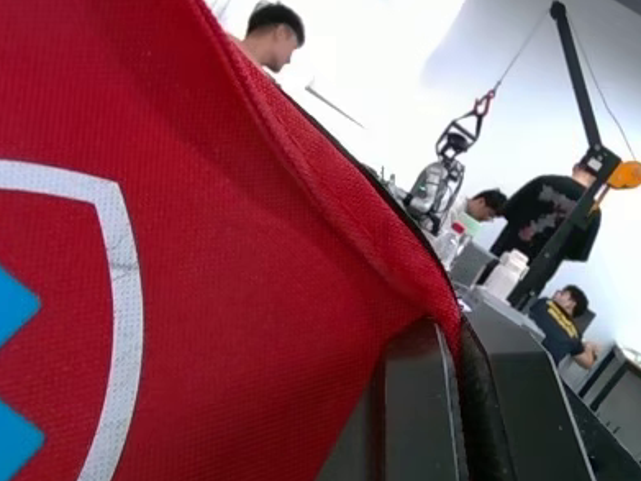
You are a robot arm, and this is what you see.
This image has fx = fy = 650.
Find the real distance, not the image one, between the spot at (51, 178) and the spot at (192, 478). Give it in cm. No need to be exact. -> 5 centimeters.
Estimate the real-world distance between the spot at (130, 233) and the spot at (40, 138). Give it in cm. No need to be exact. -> 2 centimeters.
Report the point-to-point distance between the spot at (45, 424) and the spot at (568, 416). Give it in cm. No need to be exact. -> 8 centimeters.
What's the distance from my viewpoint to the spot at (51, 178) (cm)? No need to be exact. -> 11 centimeters.
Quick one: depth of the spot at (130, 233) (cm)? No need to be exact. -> 11 centimeters.
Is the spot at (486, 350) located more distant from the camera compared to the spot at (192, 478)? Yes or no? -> No.
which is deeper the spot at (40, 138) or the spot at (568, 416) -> The spot at (40, 138).
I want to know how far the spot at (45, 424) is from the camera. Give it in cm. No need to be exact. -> 10 centimeters.
